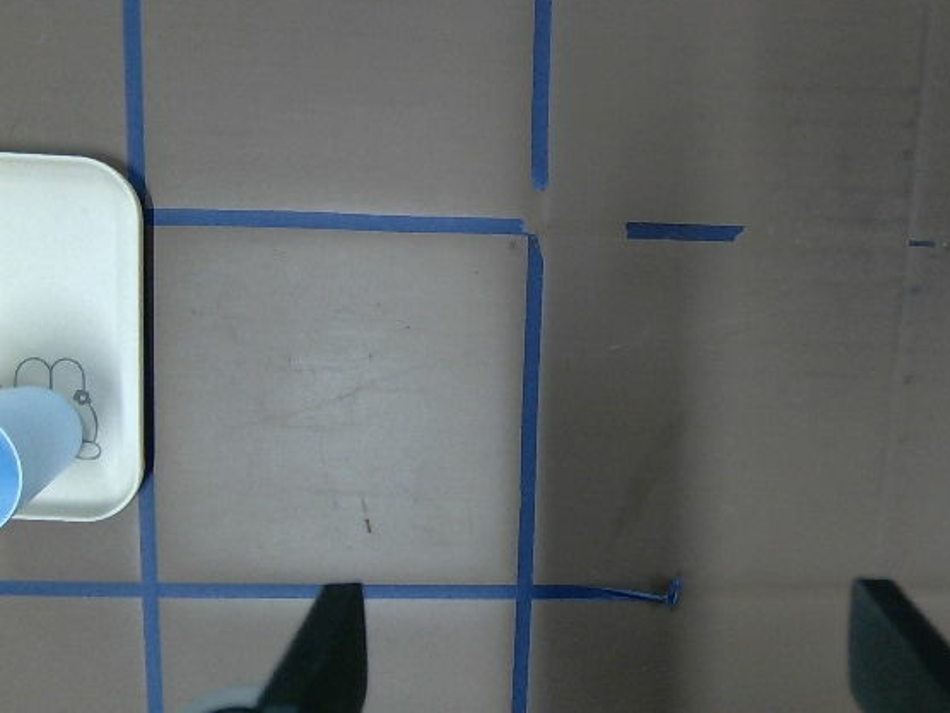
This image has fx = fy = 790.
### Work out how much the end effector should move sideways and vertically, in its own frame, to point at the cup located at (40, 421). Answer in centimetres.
29.8 centimetres to the left / 3.6 centimetres down.

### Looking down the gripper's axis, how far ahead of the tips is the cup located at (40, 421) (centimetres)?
27.8 centimetres.

